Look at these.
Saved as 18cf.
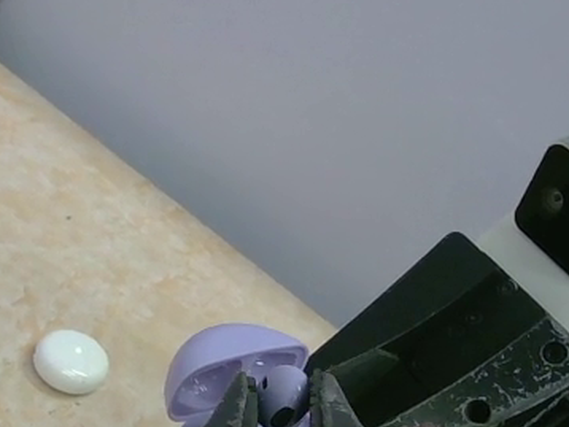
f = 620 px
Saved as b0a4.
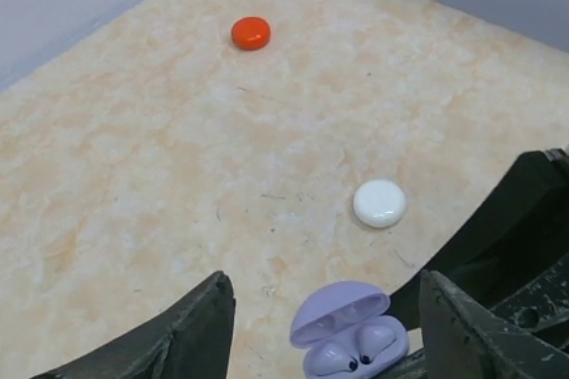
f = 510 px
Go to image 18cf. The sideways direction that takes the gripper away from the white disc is right.
